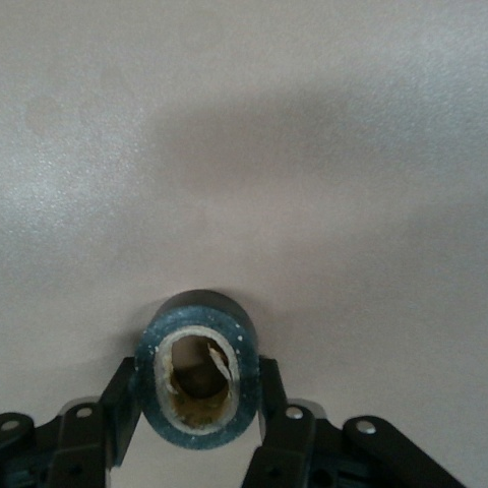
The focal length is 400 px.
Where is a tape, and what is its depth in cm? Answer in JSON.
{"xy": [196, 358], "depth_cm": 15.4}
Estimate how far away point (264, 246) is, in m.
0.144
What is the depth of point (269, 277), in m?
0.147
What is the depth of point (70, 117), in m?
0.135
